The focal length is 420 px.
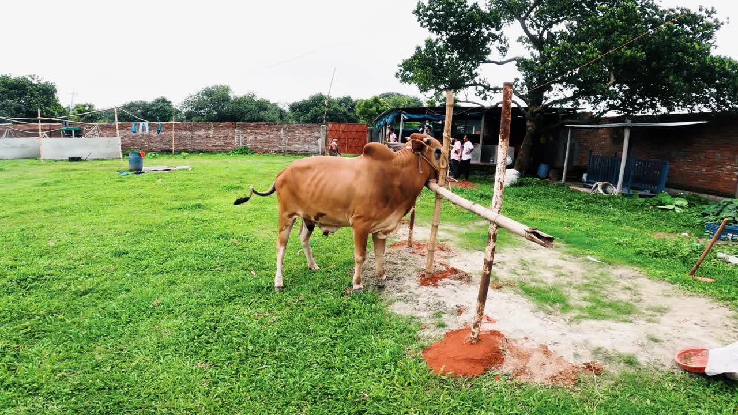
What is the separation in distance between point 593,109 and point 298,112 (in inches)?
1064

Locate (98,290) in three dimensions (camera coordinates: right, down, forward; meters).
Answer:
(-3.19, 0.98, 4.98)

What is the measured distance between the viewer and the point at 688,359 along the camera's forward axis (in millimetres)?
3555

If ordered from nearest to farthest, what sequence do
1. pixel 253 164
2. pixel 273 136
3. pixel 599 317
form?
pixel 599 317, pixel 253 164, pixel 273 136

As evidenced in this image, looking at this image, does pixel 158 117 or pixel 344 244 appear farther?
pixel 158 117

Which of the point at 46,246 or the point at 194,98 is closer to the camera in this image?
the point at 46,246

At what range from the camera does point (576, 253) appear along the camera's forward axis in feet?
22.7

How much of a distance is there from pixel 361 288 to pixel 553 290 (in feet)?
7.84

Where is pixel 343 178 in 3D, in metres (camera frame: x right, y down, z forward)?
(-0.30, -0.34, 4.98)

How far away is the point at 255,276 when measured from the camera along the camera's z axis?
556 centimetres

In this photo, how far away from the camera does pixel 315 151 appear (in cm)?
2686

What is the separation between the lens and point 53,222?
8.09 m

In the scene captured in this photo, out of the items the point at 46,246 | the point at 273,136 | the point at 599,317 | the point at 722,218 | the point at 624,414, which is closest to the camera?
the point at 624,414

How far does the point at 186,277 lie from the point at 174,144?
23.1 metres

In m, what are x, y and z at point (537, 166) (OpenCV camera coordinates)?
(7.56, -1.85, 19.00)

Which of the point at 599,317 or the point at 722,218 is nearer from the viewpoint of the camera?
the point at 599,317

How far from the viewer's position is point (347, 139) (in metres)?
26.3

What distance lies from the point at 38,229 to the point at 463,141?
1250 centimetres

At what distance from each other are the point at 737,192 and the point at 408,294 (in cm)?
1227

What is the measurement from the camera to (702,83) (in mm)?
11109

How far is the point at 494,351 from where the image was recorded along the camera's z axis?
3662 millimetres

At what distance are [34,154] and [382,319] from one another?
84.2ft

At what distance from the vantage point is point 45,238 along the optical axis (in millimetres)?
7012
